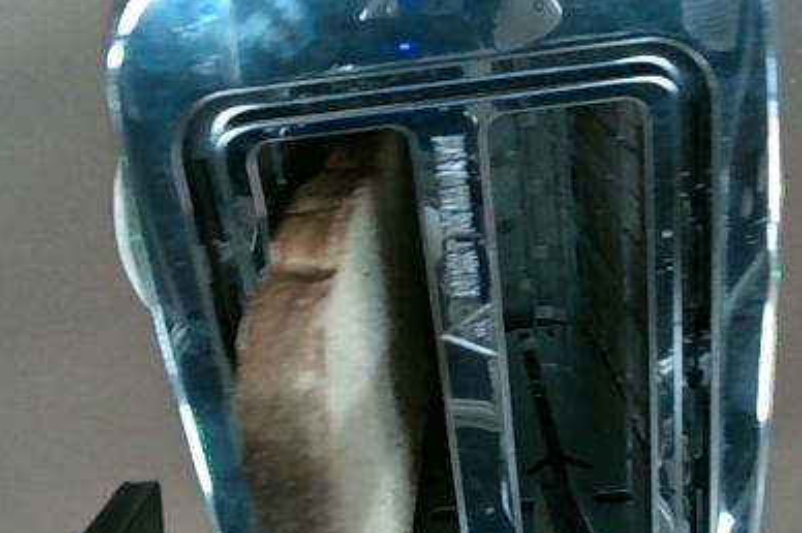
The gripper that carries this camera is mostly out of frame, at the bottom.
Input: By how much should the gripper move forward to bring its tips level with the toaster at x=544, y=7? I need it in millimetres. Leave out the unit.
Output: 10
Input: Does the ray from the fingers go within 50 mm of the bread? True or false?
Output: True
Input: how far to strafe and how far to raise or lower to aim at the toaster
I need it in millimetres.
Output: right 40, then up 103
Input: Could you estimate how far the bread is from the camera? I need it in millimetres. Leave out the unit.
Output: 165
